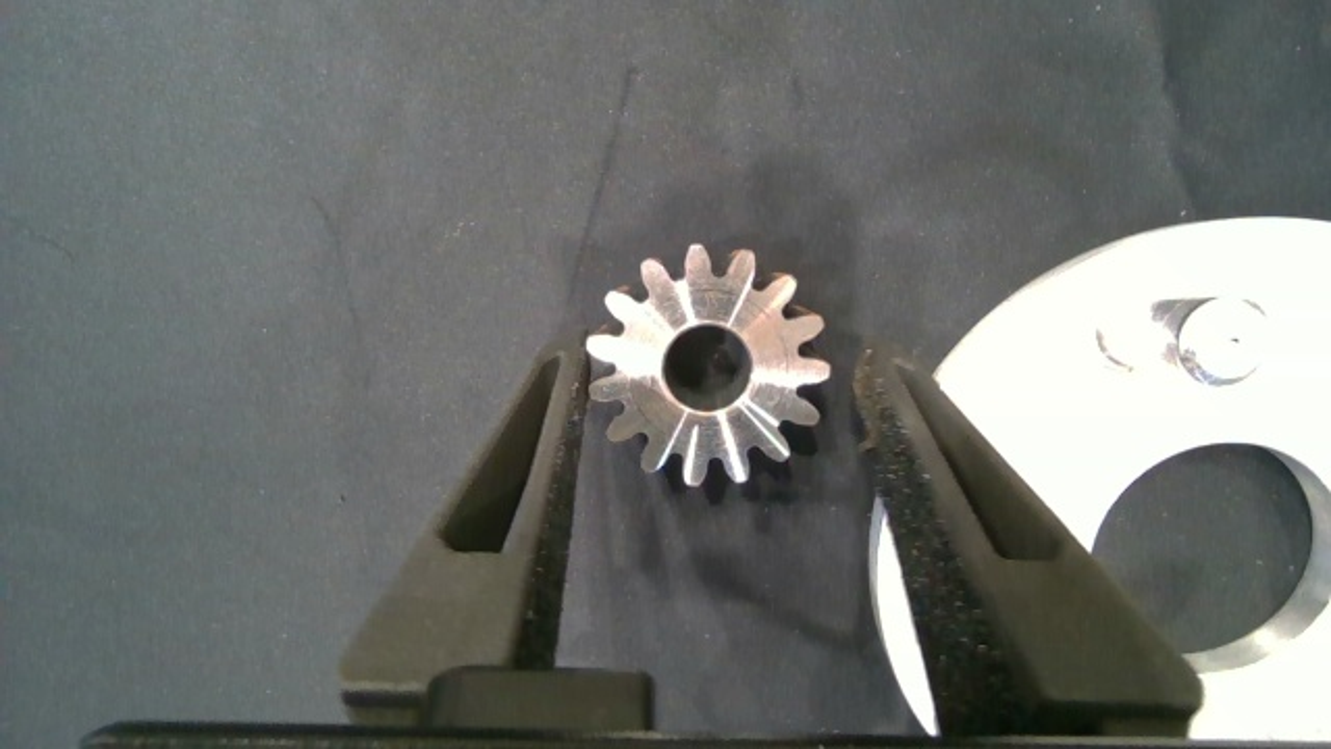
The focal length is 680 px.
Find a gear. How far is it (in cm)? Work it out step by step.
Location: (728, 315)
Edges: (697, 246), (715, 457)
Size in pixels = sqrt((715 - 697)^2 + (457 - 246)^2) = 212 px
Actual size ≈ 3.6 cm
Depth = focal length * actual size / size in pixels = 680 * 3.6 / 212 = 11.5 cm
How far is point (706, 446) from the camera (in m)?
0.115
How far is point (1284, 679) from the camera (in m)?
0.142
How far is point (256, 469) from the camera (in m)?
0.148
